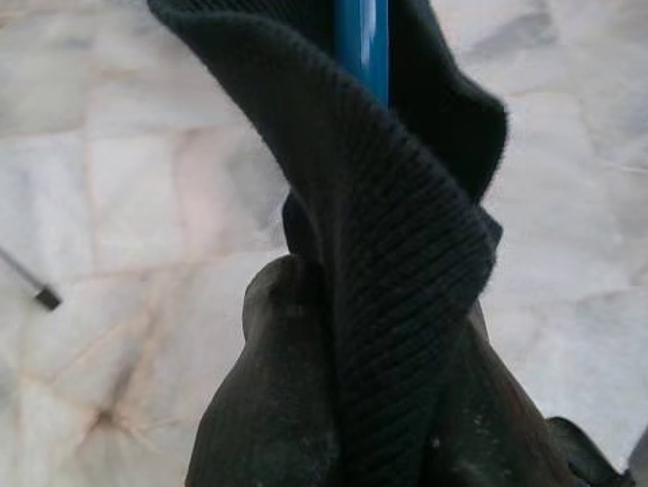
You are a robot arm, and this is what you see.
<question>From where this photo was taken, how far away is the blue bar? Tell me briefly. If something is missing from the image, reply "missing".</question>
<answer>Estimated at 81 mm.</answer>
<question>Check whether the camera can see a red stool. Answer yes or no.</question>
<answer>no</answer>
